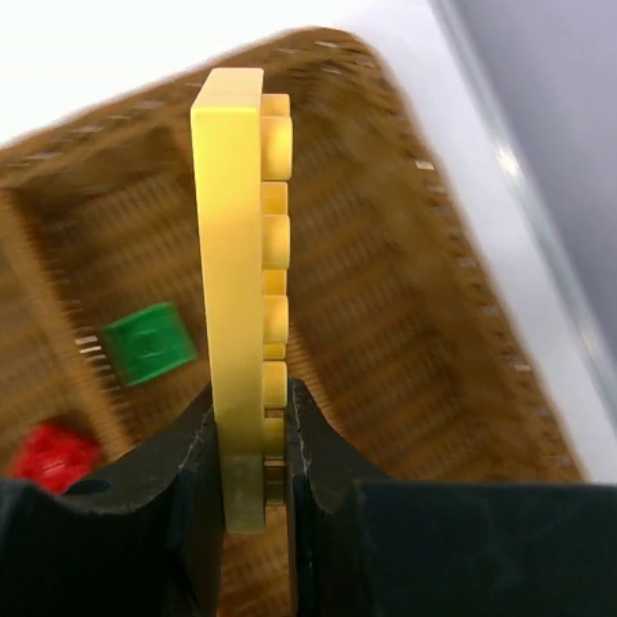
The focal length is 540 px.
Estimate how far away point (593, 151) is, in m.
0.308
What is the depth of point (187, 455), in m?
0.090
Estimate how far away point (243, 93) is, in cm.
8.9
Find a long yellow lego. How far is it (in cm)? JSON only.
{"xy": [237, 259], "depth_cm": 9.1}
